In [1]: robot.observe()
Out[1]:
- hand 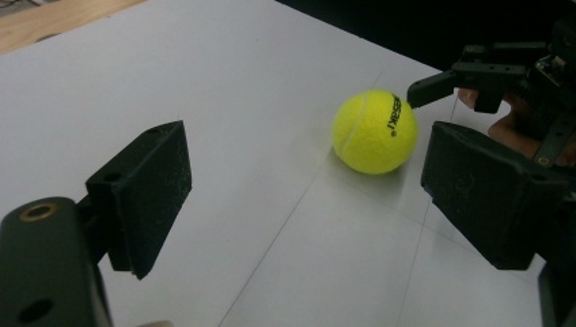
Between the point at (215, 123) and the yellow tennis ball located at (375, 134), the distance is 137mm.
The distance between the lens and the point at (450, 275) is 208mm.
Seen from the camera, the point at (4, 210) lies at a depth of 181mm.
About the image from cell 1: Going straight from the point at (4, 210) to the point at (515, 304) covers 340mm.
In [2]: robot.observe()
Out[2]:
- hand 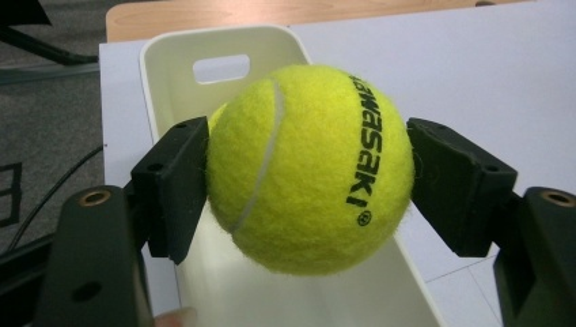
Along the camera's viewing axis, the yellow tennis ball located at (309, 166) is 64mm out.
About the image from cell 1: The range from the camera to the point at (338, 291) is 187mm.
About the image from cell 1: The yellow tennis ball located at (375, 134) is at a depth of 208mm.
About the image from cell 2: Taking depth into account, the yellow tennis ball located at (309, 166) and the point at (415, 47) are 358mm apart.
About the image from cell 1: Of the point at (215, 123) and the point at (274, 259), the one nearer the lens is the point at (274, 259).
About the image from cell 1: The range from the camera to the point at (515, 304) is 202mm.
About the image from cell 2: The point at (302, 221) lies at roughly 66mm from the camera.
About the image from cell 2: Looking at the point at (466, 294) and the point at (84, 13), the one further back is the point at (84, 13).
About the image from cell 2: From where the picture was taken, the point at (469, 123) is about 303mm away.
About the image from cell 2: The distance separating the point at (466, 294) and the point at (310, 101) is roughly 223mm.
